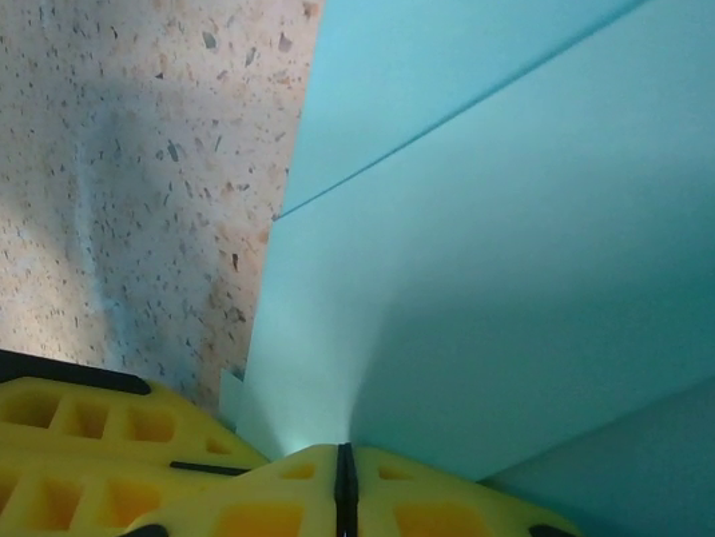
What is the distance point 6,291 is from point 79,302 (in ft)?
0.300

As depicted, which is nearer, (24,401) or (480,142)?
(480,142)

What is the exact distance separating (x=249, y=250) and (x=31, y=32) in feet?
0.371

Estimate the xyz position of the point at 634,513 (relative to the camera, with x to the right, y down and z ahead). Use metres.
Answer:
(0.033, 0.029, 0.062)

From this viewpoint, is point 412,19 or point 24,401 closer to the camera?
point 412,19

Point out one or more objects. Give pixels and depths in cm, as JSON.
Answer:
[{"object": "paper", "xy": [511, 246], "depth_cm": 6.5}]

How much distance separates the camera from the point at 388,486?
72mm

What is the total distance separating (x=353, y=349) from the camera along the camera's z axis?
8.7cm

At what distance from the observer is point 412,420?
81 mm

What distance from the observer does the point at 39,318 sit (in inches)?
8.14

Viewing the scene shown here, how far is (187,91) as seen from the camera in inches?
4.13

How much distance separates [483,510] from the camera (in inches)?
2.60

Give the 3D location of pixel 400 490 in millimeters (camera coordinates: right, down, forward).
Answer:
(6, 30, 71)

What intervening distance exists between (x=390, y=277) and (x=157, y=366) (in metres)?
0.091

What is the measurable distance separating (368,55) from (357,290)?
35 mm

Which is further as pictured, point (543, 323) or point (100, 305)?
point (100, 305)

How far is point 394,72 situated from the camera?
71 millimetres

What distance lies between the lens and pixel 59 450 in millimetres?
93
